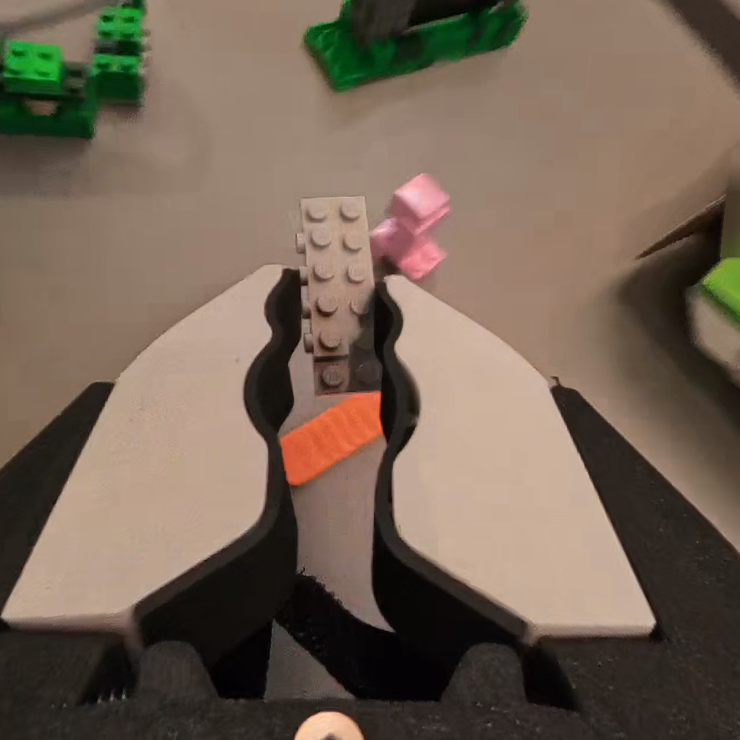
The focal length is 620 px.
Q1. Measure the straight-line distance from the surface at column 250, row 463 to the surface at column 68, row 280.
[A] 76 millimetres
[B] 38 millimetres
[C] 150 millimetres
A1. C

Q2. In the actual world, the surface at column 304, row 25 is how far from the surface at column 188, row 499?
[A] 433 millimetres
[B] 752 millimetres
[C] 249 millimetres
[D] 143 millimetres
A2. C

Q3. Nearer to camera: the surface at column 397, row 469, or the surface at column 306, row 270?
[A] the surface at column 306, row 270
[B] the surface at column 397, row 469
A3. B

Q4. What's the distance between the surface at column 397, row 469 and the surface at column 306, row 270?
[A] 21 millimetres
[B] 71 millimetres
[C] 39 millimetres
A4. B

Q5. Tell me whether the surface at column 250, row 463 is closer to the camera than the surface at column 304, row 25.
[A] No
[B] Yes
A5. B

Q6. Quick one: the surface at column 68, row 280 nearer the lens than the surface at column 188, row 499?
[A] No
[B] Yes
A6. A

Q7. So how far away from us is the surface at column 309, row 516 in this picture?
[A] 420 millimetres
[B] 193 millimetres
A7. B

